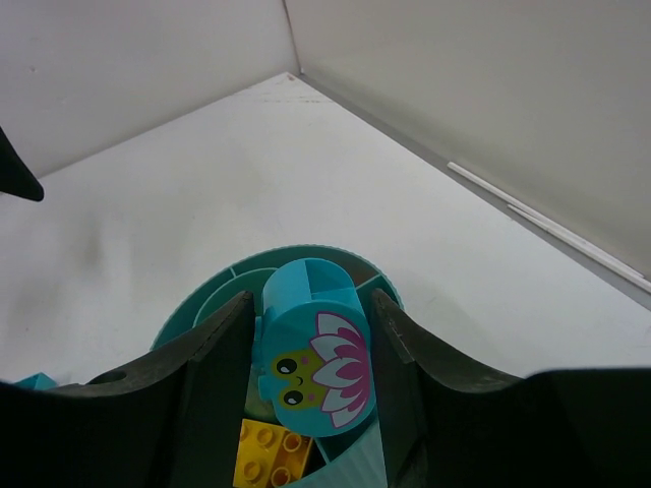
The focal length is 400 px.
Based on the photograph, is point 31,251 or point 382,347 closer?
point 382,347

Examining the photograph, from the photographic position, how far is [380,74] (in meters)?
0.54

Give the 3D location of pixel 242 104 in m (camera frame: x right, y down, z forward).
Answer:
(-0.164, -0.275, 0.772)

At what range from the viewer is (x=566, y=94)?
296 mm

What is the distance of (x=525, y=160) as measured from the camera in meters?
0.36

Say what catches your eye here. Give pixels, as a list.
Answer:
- yellow brick (267,453)

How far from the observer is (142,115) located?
2.621ft

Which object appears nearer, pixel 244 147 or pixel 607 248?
pixel 607 248

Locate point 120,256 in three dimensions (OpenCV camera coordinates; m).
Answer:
(-0.255, 0.012, 0.492)

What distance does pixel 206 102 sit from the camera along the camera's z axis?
0.83 metres

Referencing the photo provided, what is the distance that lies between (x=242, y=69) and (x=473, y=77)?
0.58 meters

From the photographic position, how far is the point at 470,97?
0.39m

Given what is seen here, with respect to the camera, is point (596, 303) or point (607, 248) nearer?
point (596, 303)

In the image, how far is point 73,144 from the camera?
2.555ft

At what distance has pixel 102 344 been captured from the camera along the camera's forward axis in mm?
388

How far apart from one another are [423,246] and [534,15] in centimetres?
19.8

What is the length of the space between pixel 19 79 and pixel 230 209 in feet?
1.70

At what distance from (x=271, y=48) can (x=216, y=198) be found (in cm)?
45.3
